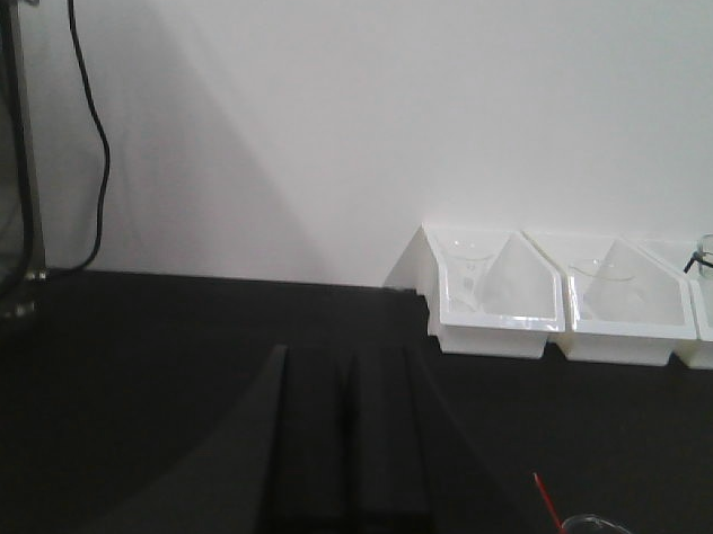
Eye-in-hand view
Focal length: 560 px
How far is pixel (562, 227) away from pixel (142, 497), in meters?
~0.899 meters
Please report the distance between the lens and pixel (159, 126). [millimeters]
~816 millimeters
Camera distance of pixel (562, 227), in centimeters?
~89.1 centimeters
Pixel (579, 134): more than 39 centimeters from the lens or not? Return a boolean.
true
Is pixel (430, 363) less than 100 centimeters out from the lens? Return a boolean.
true
